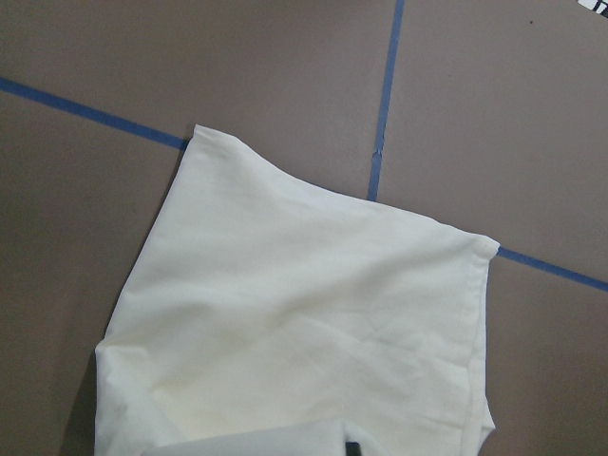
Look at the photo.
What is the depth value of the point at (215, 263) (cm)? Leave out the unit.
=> 34.7
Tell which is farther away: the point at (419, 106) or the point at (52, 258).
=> point at (419, 106)
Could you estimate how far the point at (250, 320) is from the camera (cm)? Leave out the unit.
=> 34.3
